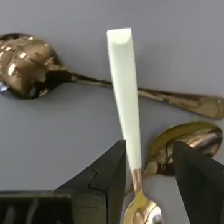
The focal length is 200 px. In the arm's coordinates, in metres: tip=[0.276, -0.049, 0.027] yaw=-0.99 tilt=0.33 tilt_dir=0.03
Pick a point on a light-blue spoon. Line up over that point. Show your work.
Light-blue spoon: pixel (125, 99)
Where the gripper would land: (142, 141)
Error right in the image ~ -0.011 m
Error up in the image ~ 0.027 m
Image right, in the arm's axes = (cos(yaw), sin(yaw)) = (cos(-0.99), sin(-0.99)) = (0.549, -0.836)
Image up, in the arm's axes = (-sin(yaw), cos(yaw)) = (0.836, 0.549)
Move = error right * image right + error up * image up = -0.011 * (0.549, -0.836) + 0.027 * (0.836, 0.549) = (0.017, 0.024) m
New position = tip + move = (0.276, -0.049) + (0.017, 0.024) = (0.293, -0.025) m
Distance to move = sqrt(0.017**2 + 0.024**2) = 0.029 m
Lined up to begin with (within 0.02 m)? 0.029 >= 0.02, so no
